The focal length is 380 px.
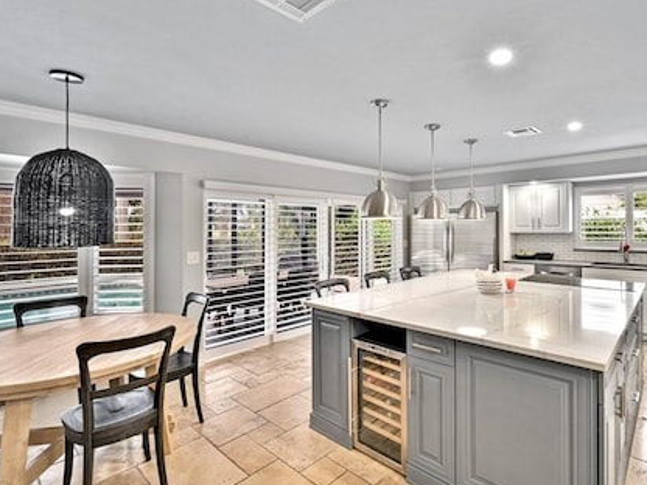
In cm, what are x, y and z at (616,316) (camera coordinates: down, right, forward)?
(45, 180, 217)

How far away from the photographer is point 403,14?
1.71 meters

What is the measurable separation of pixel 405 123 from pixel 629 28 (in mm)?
1946

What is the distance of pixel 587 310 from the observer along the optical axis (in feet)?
7.81

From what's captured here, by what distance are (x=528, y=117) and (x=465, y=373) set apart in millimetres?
2478

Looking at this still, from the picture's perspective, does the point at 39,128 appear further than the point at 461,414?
Yes

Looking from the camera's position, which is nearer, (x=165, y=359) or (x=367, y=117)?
(x=165, y=359)

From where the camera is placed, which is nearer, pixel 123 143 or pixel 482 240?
pixel 123 143

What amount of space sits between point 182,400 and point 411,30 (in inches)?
128

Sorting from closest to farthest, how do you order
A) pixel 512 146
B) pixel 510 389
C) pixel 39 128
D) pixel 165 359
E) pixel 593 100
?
pixel 510 389 < pixel 165 359 < pixel 593 100 < pixel 39 128 < pixel 512 146

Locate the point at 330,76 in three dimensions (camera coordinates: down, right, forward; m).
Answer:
(-1.09, 0.06, 2.48)

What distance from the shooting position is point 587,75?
230 centimetres

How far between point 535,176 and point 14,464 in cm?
616

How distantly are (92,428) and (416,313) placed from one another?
6.06 ft

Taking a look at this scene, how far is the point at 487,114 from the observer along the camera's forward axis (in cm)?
317

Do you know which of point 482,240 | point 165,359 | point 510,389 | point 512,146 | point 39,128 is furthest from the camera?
point 482,240

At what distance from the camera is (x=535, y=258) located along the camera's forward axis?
549 centimetres

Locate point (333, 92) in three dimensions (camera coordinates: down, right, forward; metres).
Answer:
(-1.10, 0.09, 2.77)

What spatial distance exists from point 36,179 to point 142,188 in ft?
5.76

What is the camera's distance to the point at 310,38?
77.8 inches

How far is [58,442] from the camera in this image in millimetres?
2500

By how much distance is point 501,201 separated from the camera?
573 centimetres

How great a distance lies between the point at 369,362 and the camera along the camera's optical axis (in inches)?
99.0
